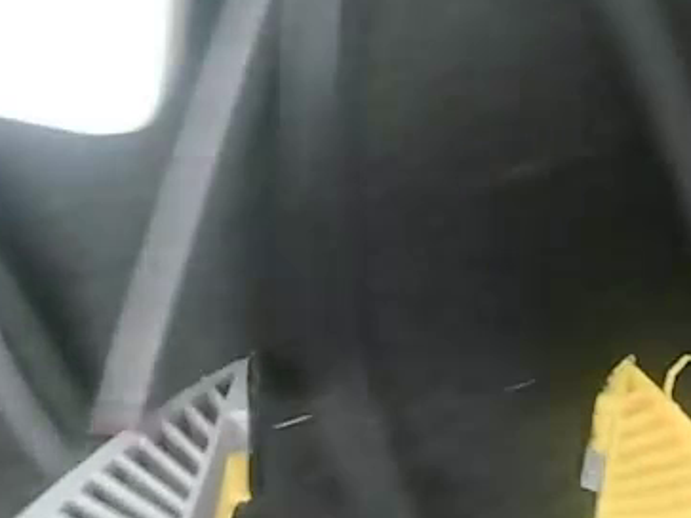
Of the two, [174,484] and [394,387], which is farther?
[394,387]

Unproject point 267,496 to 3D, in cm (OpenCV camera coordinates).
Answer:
(-1.2, 3.7, 13.6)

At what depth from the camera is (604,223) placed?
0.377 feet

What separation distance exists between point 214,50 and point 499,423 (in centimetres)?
6.8

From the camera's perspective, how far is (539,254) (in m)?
0.117

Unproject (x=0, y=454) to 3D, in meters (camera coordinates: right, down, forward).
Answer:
(-0.052, 0.030, 0.132)

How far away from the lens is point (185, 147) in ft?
0.357

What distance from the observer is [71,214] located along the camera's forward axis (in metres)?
0.112

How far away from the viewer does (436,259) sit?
0.384 ft

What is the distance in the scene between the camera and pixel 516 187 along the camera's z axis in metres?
0.113

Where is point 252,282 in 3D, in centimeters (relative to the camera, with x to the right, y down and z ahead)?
(-1.3, 0.3, 11.8)

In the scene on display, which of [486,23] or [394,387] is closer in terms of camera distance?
[486,23]

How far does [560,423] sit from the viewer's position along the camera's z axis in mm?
130

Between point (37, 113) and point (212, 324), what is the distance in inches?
1.69

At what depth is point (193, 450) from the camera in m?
0.107

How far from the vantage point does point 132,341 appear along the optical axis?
0.398 feet

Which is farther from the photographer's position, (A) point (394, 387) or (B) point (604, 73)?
(A) point (394, 387)

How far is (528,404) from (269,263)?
0.146 feet

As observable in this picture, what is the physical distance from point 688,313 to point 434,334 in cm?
3.5

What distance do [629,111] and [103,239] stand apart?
6.9 cm
